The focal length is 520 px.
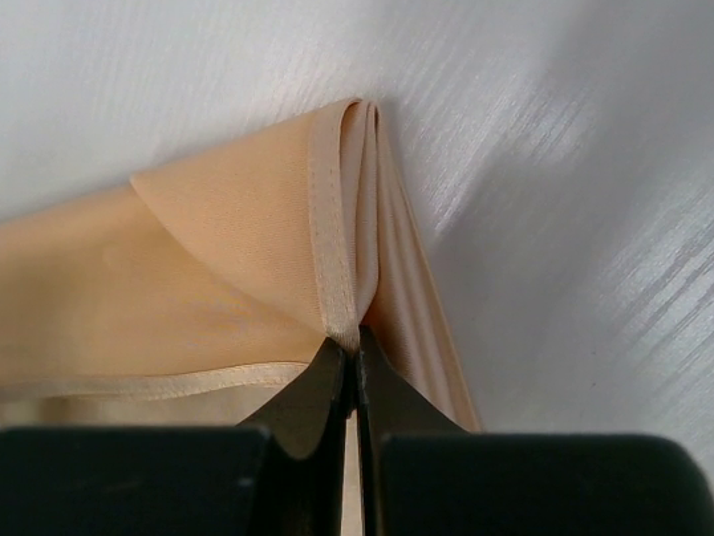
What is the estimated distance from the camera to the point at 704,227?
11.8 centimetres

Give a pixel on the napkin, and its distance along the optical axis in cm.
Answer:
[199,259], 16.6 cm

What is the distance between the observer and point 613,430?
140mm

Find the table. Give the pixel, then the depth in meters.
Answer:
[530,153], 0.129 meters

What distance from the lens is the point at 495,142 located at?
0.433ft

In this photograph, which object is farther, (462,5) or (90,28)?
(90,28)

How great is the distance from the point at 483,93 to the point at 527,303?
5.6 centimetres

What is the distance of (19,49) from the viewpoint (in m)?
0.19

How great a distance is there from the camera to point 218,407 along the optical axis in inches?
7.52

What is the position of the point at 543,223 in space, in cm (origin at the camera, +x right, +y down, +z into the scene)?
(4.8, -1.1, 13.3)

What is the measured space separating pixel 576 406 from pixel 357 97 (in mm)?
105

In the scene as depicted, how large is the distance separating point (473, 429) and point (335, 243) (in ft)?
0.23

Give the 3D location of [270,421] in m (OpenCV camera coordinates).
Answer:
(-0.014, 0.024, 0.081)

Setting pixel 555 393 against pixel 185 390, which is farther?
pixel 185 390

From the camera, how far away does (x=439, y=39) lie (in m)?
0.13

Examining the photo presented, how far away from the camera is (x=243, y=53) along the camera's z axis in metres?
0.15

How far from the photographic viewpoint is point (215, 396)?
0.620 ft

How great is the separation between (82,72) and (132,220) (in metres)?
0.06

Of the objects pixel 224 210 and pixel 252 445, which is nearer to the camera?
pixel 252 445
